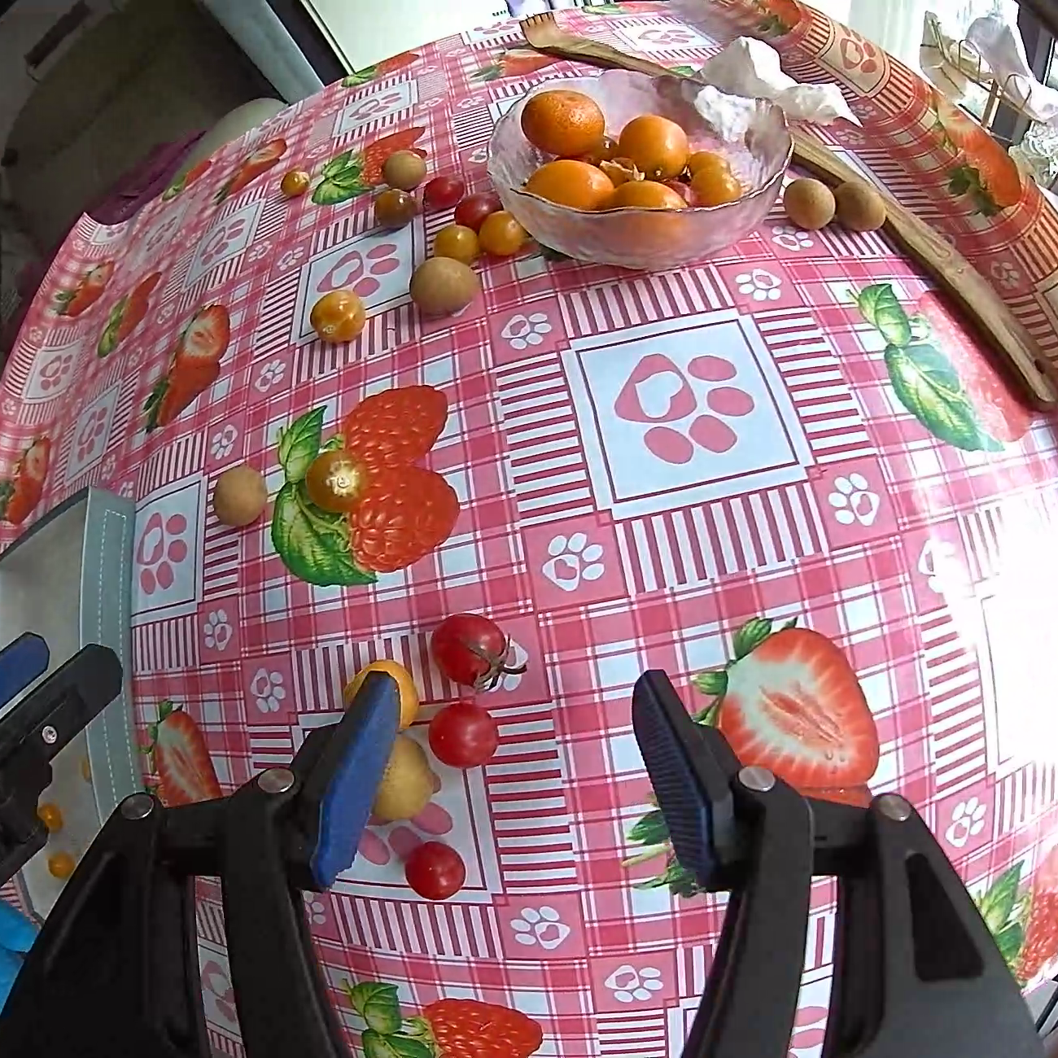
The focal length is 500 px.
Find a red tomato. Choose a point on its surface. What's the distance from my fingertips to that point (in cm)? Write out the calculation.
Where the fingertips would meet: at (518, 693), depth ≈ 12.9 cm
Red tomato: at (464, 735), depth ≈ 13.7 cm
Forward = object depth − fingertip depth = 13.7 − 12.9 = 0.8 cm
Right of the fingertips ≈ -1.5 cm
Down from the fingertips ≈ 1.5 cm
Total distance = √(forward² + right² + down²) = √(0.8² + (-1.5)² + 1.5²) = 2.3 cm
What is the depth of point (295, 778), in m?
0.073
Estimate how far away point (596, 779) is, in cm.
14.1
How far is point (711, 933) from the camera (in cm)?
11.8
